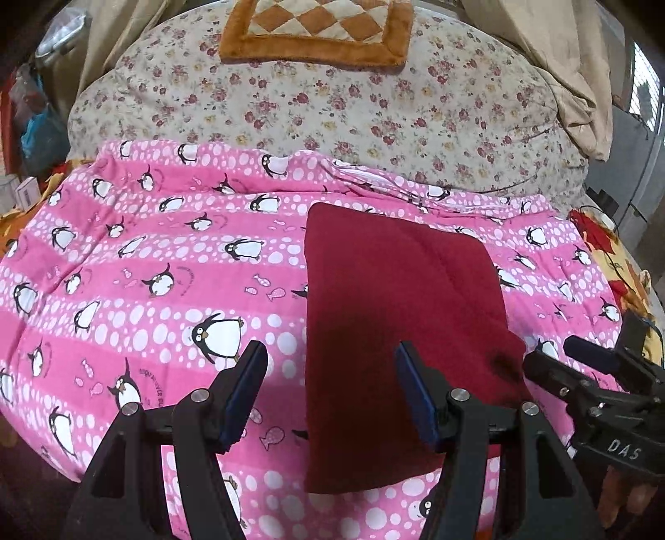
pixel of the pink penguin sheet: <145, 266>
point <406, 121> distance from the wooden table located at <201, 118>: no wooden table in view
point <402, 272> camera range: 20.4 cm
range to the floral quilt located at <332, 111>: 43.9 cm
